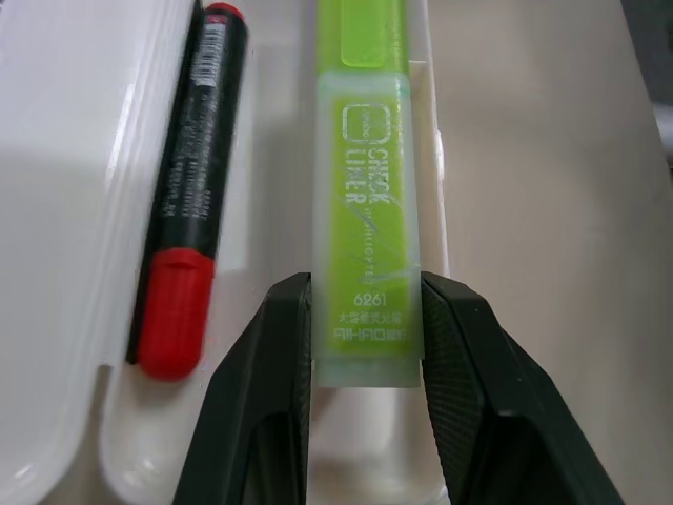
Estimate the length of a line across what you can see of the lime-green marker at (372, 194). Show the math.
Real span ≈ 2.4 cm
Endpoints: (314, 194), (415, 194)
Span in the image = 415 − 314 = 101 px
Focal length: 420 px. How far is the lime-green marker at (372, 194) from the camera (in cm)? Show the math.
Distance = focal length × real span / span in the image = 420 × 2.4 / 101 = 10.0 cm
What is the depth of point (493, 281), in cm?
12.7
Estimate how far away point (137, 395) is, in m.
0.119
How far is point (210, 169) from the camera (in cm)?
13.3
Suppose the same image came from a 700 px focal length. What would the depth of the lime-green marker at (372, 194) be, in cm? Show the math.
Distance = focal length × real span / span in the image = 700 × 2.4 / 101 = 16.6 cm
